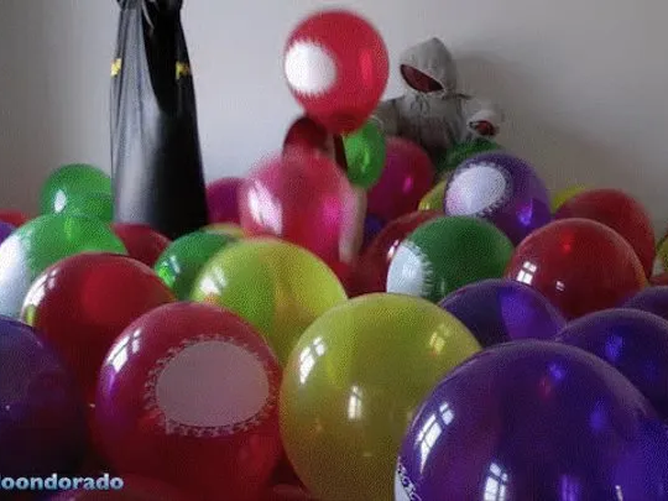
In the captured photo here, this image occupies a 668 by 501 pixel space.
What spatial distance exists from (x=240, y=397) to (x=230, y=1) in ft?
7.86

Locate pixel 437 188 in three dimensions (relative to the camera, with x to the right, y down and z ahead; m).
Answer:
(0.27, -0.16, 2.70)

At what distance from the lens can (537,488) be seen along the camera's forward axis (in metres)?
0.89

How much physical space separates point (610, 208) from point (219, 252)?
1055 mm

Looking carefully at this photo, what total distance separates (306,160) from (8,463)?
1.11 m

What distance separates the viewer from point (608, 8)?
313cm

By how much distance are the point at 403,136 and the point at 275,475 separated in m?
1.94

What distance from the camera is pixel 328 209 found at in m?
2.06

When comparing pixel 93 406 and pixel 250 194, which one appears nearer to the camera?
pixel 93 406

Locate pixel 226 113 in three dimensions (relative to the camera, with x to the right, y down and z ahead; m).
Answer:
(-0.36, -0.46, 3.43)

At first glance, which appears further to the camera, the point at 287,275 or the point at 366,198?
the point at 366,198

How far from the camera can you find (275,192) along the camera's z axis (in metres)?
2.06

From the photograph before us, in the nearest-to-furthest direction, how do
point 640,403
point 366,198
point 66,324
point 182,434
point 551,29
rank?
point 640,403 < point 182,434 < point 66,324 < point 366,198 < point 551,29

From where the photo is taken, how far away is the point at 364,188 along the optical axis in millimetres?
2487

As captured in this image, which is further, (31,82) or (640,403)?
(31,82)

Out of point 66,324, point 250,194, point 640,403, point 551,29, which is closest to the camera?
point 640,403

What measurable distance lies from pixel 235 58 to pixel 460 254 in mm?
1751

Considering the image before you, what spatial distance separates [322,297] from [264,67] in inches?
76.1

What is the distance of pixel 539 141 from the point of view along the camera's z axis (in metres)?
3.26

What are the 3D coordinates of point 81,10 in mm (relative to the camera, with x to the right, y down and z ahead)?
(-834, -792, 3413)

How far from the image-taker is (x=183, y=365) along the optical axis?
1214 mm

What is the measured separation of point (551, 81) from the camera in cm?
322

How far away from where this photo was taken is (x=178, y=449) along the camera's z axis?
1186mm
